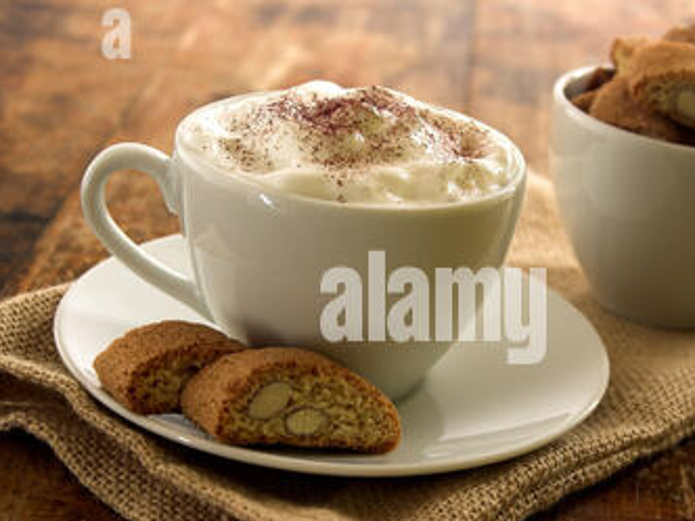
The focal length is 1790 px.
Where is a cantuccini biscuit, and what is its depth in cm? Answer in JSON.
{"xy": [289, 402], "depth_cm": 47.0}
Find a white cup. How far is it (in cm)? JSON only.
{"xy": [296, 252], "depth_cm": 47.8}
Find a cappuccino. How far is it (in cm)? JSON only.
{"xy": [350, 145], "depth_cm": 48.5}
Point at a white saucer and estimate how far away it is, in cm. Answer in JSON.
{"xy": [432, 415], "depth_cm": 50.9}
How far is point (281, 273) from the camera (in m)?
0.484
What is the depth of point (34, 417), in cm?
48.6
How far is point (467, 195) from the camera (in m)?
0.488
